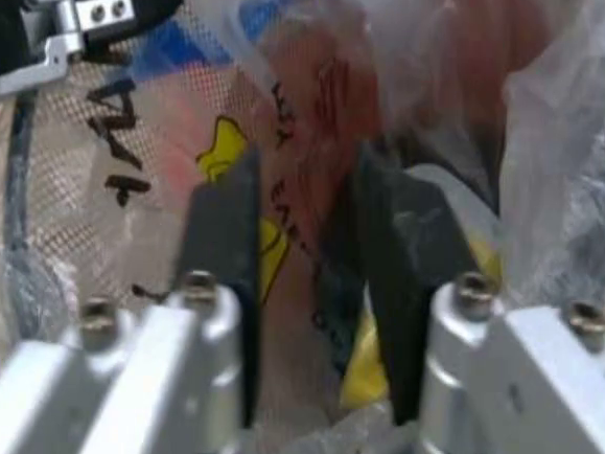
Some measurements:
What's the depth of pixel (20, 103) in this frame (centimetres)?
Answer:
19.7 centimetres
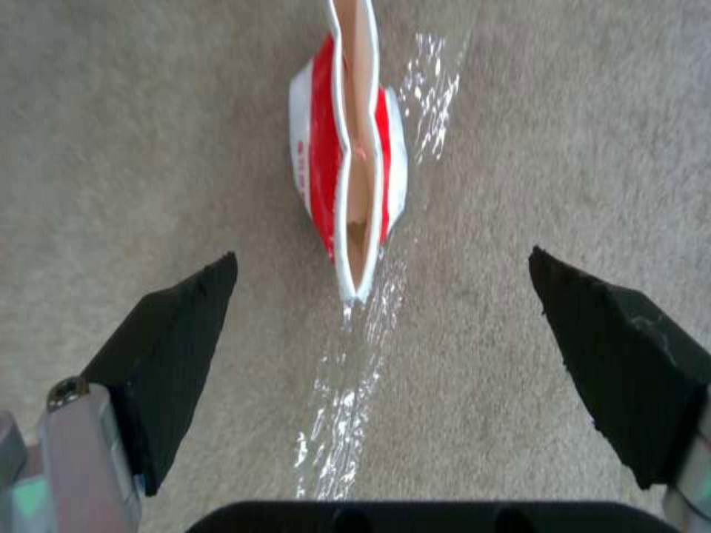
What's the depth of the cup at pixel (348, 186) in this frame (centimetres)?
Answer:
16.7 centimetres
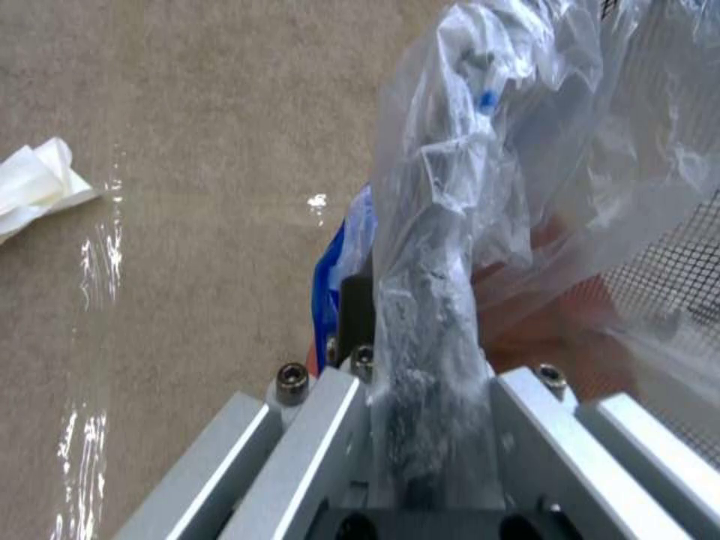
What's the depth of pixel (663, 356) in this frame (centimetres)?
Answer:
18.7 centimetres
